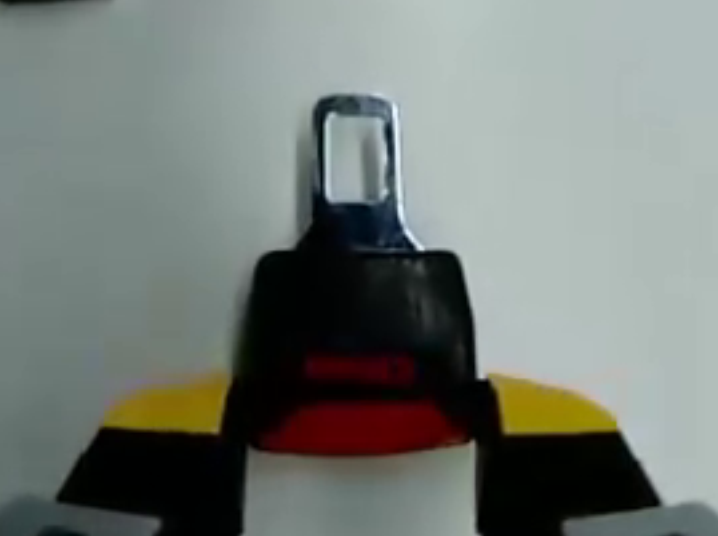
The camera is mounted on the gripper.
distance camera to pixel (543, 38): 16.9 centimetres
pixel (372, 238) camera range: 13.8 centimetres
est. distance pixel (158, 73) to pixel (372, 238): 8.5 centimetres
